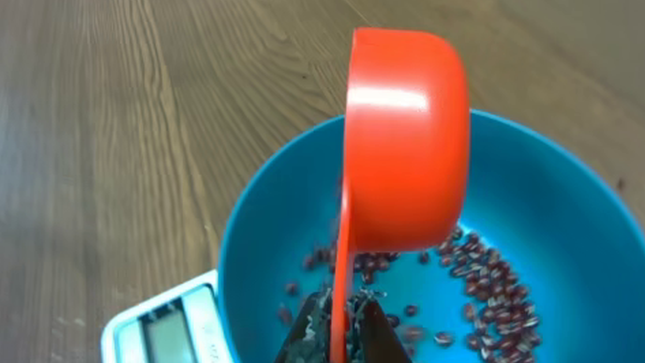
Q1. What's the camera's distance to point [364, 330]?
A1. 76 millimeters

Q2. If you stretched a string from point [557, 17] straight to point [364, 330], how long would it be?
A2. 463 millimeters

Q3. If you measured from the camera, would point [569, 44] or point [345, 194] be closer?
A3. point [345, 194]

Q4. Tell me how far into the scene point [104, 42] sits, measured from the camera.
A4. 461 millimeters

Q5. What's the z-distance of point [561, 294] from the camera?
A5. 206 millimeters

